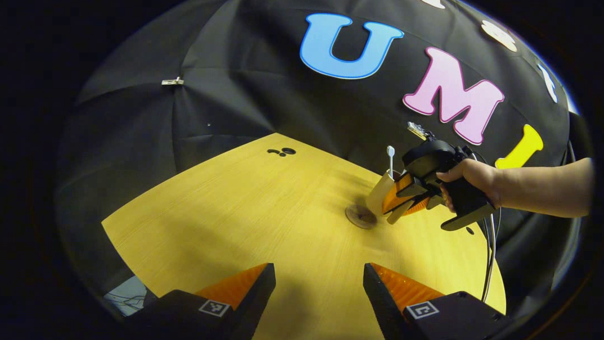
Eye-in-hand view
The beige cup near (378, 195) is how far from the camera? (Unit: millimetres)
Around 373 millimetres.
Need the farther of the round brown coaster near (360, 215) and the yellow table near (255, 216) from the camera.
I think the round brown coaster.
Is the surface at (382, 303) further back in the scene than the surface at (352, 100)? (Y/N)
N.
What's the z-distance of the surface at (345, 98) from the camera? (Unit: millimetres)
Around 595 millimetres.
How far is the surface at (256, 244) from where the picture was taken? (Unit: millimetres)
About 278 millimetres.
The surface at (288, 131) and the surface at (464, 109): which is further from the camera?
That's the surface at (288, 131).
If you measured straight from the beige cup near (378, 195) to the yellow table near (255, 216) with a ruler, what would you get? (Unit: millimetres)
About 270 millimetres.
